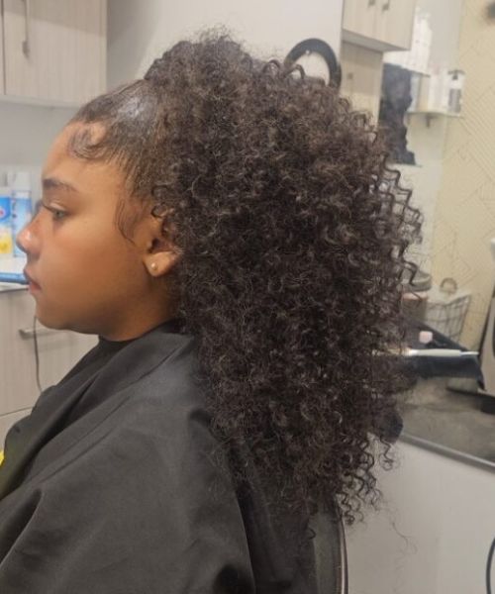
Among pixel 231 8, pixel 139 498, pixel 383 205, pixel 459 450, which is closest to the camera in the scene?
pixel 139 498

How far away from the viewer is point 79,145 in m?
0.64

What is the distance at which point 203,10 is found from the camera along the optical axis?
1974mm

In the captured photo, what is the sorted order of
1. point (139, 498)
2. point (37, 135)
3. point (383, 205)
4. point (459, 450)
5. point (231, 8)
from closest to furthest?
1. point (139, 498)
2. point (383, 205)
3. point (459, 450)
4. point (231, 8)
5. point (37, 135)

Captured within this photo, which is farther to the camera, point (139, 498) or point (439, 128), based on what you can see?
point (439, 128)

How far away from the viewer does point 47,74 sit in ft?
6.36

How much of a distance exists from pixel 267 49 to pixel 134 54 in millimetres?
695

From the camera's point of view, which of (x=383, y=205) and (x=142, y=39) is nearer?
(x=383, y=205)

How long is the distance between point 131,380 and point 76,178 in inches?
9.4

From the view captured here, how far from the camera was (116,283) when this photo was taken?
26.1 inches

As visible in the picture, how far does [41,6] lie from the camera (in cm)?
186

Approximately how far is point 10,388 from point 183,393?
146cm

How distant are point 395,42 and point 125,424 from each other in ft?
4.62

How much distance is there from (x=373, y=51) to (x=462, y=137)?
0.36 metres

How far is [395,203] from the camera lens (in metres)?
0.66

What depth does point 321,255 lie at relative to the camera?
1.94 ft

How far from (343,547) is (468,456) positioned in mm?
807

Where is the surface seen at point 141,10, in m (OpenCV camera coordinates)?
(-0.40, -1.09, 2.18)

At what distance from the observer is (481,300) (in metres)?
1.48

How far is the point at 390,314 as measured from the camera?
0.66 meters

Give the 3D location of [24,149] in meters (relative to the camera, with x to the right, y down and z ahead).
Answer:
(-0.87, -0.58, 2.25)

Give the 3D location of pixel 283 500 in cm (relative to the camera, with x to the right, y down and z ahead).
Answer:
(4, 22, 63)

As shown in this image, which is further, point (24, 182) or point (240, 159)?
point (24, 182)
